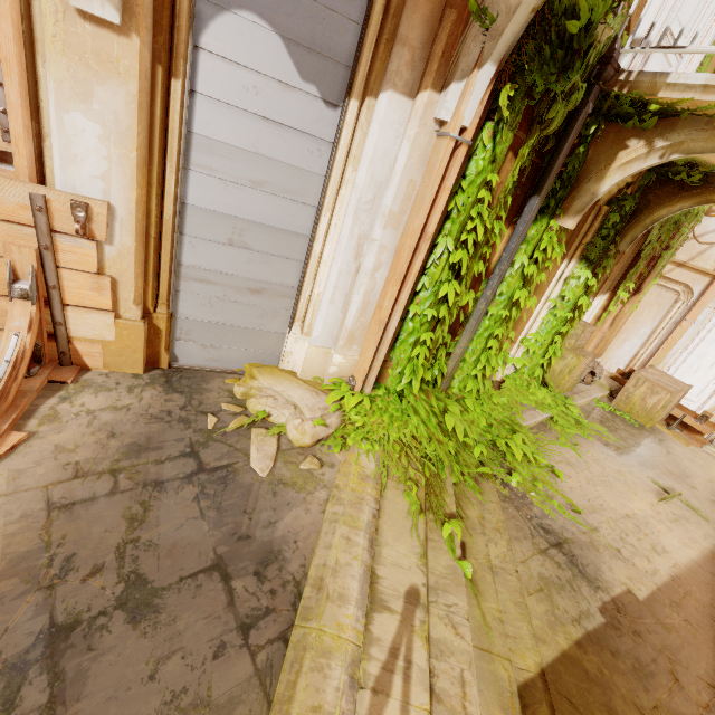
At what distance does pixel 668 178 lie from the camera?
17.8ft

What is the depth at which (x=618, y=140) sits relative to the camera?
159 inches

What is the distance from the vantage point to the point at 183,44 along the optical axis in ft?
8.41

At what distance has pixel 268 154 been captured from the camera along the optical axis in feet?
10.2

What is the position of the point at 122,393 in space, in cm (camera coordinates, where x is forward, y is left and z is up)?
(330, 217, -34)

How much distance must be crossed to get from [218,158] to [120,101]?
0.71 m

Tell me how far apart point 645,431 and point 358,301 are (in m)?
7.75

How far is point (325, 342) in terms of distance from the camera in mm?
4027

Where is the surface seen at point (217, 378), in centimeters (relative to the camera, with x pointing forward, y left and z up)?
(393, 154, -23)

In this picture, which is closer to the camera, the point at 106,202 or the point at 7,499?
the point at 7,499

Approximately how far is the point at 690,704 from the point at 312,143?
5.78 metres

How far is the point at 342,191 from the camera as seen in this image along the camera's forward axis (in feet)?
11.0

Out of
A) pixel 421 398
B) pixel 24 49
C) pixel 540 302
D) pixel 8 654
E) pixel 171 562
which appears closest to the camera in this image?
pixel 8 654

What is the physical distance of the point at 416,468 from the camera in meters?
3.61

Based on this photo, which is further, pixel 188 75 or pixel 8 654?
pixel 188 75

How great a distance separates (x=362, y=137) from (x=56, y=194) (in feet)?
8.02

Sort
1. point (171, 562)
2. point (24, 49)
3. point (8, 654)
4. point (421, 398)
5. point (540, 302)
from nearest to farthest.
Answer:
point (8, 654), point (171, 562), point (24, 49), point (421, 398), point (540, 302)

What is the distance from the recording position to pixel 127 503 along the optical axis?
2.46m

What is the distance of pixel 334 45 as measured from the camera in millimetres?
2824

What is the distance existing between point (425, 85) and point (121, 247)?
112 inches

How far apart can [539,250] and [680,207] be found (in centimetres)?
279

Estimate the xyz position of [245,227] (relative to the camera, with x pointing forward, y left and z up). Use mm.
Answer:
(3354, 1053, 1221)

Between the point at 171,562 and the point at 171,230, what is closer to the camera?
the point at 171,562
